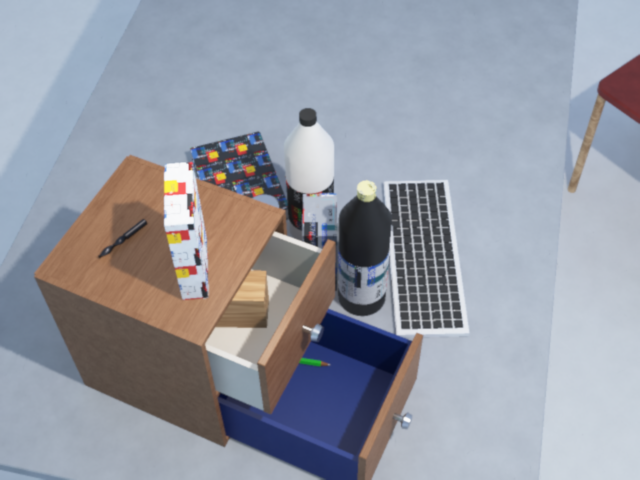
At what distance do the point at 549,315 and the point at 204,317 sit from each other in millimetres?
695

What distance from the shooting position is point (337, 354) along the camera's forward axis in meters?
1.592

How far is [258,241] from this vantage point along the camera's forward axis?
1.341 m

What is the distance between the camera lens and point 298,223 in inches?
67.25

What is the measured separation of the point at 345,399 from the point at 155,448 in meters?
0.327

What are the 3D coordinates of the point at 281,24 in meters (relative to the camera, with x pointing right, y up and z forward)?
(-0.091, 0.508, 2.139)

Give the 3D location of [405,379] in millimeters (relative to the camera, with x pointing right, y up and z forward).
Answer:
(134, -219, 1425)

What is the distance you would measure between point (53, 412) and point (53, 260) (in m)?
0.350

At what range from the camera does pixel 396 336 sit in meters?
1.475

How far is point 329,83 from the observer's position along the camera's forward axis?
2017mm

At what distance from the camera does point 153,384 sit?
56.16 inches

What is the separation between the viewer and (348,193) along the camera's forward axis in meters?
1.827

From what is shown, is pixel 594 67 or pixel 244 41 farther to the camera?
pixel 594 67

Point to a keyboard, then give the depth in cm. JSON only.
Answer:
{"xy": [424, 260], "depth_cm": 170.8}

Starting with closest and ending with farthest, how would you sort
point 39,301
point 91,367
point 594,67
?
point 91,367 → point 39,301 → point 594,67

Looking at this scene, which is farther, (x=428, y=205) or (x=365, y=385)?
(x=428, y=205)

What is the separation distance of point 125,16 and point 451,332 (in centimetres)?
237.4

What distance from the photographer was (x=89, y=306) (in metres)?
1.302
